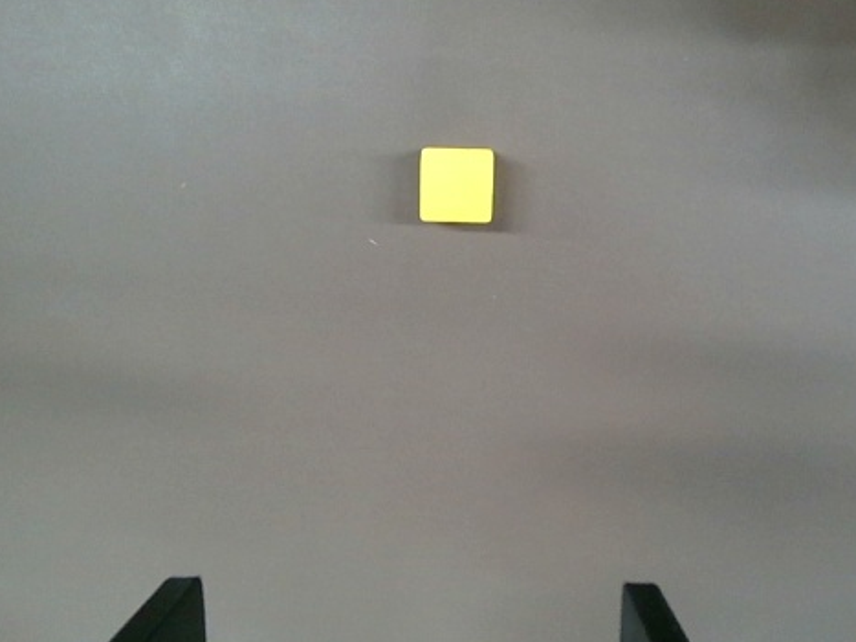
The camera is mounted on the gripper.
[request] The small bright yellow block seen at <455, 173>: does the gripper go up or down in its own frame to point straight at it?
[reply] Up.
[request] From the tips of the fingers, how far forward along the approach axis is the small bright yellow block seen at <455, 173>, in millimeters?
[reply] Approximately 347 millimeters.
